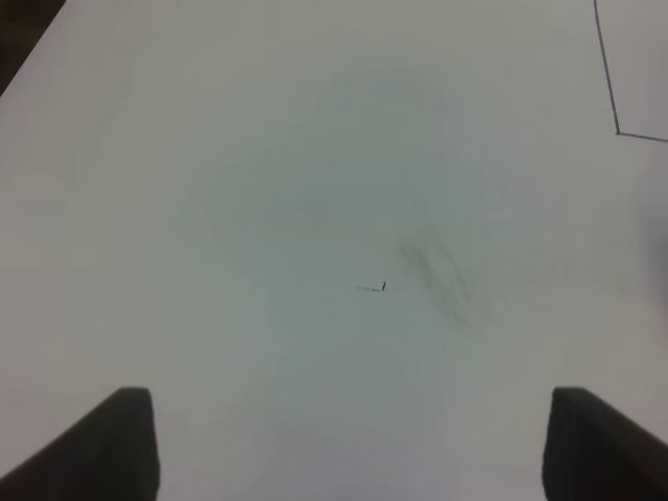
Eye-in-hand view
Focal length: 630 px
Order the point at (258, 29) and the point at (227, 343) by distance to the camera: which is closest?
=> The point at (227, 343)
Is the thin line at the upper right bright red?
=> No, it's dark, nearly black.
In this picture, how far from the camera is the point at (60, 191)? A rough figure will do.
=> Roughly 17 inches
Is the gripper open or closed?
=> Open
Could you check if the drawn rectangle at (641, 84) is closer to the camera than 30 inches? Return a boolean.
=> True
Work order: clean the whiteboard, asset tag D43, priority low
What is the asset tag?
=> D43
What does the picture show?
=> A pale, smudged surface with a small dark mark and a thin line forming a corner, seen between two dark gripper fingers.
